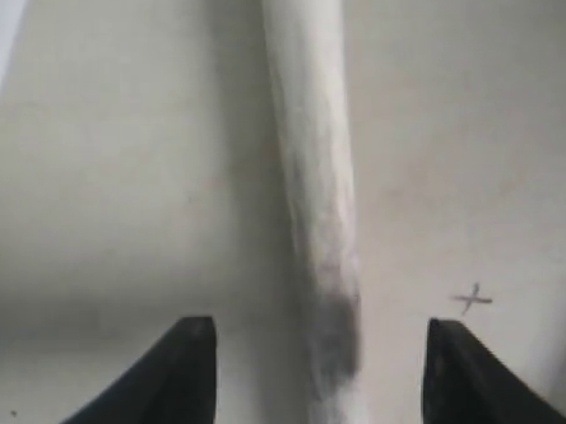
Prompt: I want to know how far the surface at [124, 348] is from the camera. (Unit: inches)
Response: The camera is 6 in from the surface at [124, 348].

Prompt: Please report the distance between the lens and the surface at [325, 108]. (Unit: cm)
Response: 12 cm or so.

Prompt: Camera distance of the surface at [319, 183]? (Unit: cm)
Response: 12 cm, roughly.

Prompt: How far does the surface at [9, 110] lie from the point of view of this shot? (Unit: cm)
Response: It's 12 cm away.

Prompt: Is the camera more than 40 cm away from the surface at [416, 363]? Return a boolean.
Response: False

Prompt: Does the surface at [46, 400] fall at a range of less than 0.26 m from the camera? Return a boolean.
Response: True

